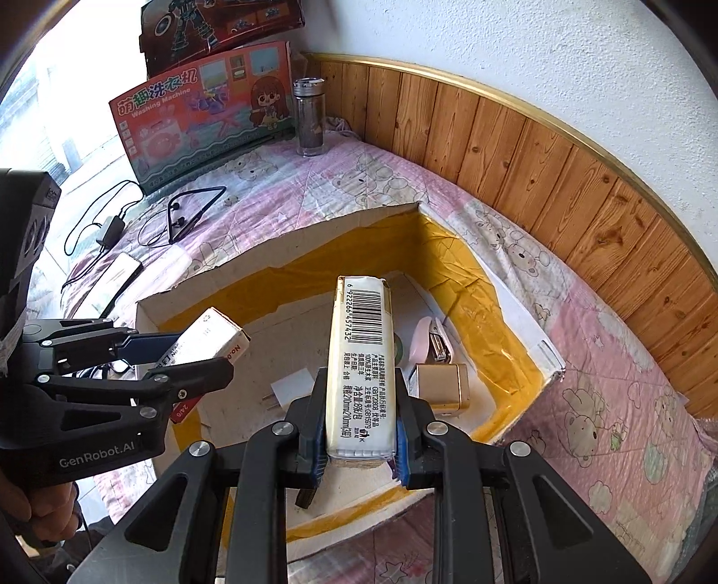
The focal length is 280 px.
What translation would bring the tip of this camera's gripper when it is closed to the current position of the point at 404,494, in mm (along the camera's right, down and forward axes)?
(30, 94, 27)

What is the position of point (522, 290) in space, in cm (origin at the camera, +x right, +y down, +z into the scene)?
(24.8, -2.1, 36.6)

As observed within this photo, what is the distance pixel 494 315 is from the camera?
0.784 ft

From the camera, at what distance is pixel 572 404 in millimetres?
269

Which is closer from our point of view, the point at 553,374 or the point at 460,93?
the point at 553,374

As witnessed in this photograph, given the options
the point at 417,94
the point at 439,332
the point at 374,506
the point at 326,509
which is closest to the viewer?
the point at 374,506

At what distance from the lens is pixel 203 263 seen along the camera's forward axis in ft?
1.229

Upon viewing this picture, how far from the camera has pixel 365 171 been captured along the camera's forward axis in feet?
1.700

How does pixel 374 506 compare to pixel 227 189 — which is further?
pixel 227 189

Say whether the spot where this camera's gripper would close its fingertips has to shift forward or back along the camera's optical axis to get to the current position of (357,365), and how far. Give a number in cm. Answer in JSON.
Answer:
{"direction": "back", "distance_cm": 3.4}

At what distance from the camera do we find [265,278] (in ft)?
0.859

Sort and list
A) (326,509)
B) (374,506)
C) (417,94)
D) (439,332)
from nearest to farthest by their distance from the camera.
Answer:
(374,506) < (326,509) < (439,332) < (417,94)

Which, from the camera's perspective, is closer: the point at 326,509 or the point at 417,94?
the point at 326,509

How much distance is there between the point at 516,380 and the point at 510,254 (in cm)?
26.7

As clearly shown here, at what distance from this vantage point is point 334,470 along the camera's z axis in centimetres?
23.4

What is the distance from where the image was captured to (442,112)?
427mm

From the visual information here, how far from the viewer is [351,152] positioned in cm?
54.5

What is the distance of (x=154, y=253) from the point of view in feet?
1.253

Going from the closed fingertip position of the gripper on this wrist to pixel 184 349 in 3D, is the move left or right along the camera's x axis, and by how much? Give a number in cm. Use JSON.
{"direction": "left", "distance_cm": 10.6}

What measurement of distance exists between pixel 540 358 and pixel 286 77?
0.838m

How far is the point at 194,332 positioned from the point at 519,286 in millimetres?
414

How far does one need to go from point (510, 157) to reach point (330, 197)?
1.125 ft

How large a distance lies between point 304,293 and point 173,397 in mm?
216

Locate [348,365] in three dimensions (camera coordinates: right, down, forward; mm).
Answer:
(-3, 21, 94)

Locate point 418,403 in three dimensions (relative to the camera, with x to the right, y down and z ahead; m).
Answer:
(0.022, 0.036, 0.095)

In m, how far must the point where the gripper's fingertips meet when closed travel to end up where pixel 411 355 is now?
0.173

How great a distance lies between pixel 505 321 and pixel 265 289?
0.777ft
